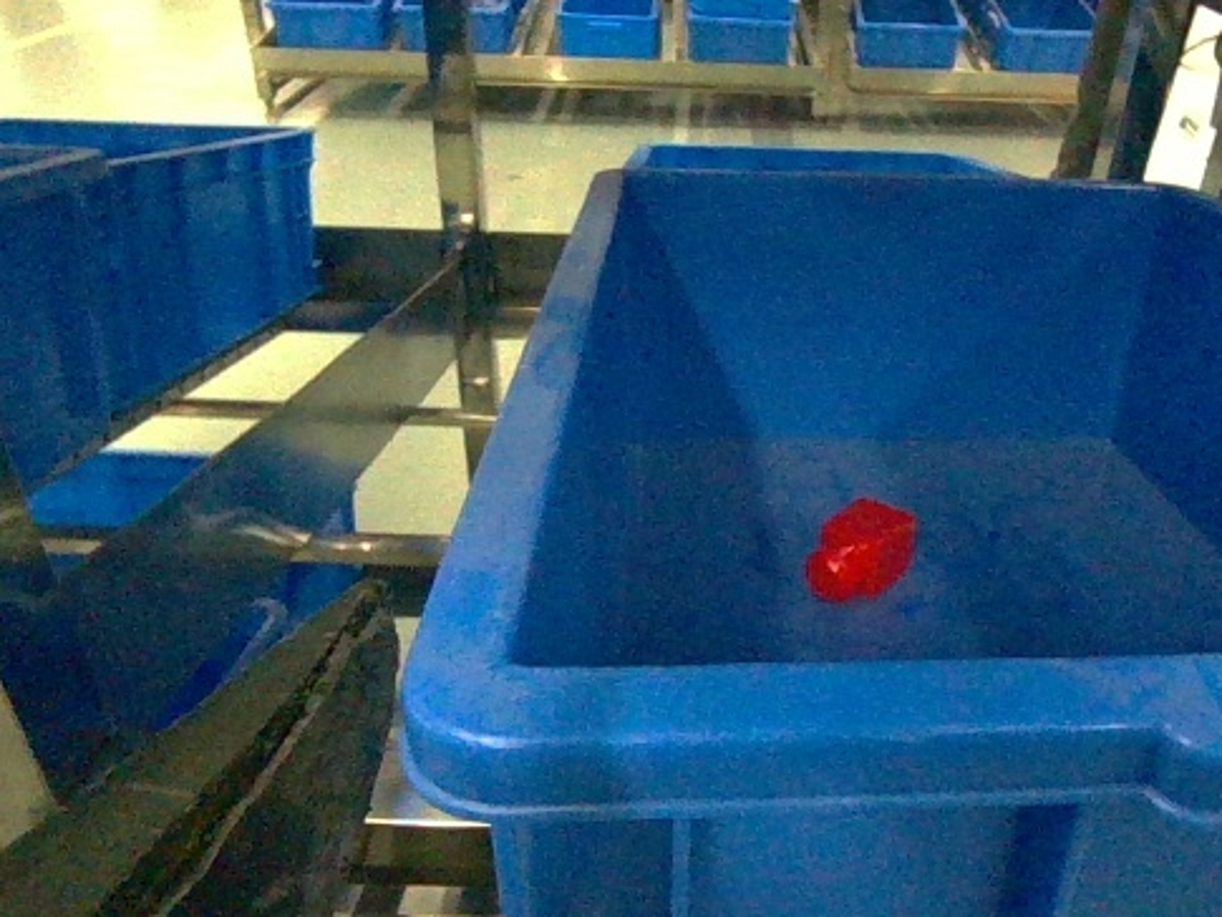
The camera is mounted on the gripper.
What's the 3D distance the small red block @ x=865, y=545 to the deep blue bin @ x=1155, y=409? Use a full sentence.
The distance of the small red block @ x=865, y=545 from the deep blue bin @ x=1155, y=409 is about 23.9 centimeters.
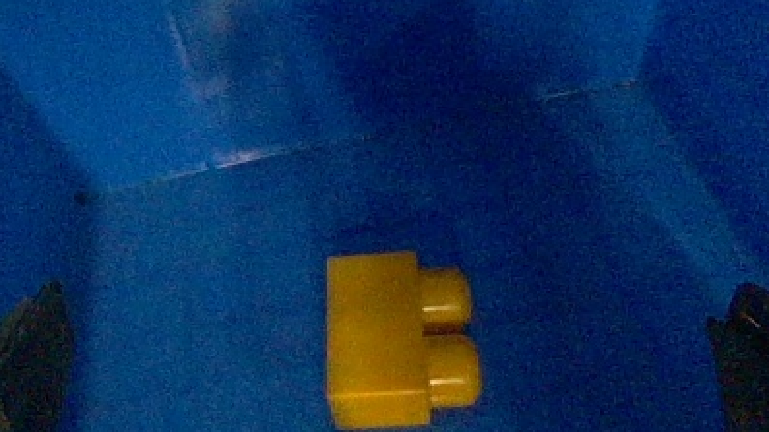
What's the 3D distance the chunky yellow block @ x=399, y=355 to the blue bin @ x=566, y=33? Use a full sentence.
The distance of the chunky yellow block @ x=399, y=355 from the blue bin @ x=566, y=33 is about 18.5 centimeters.
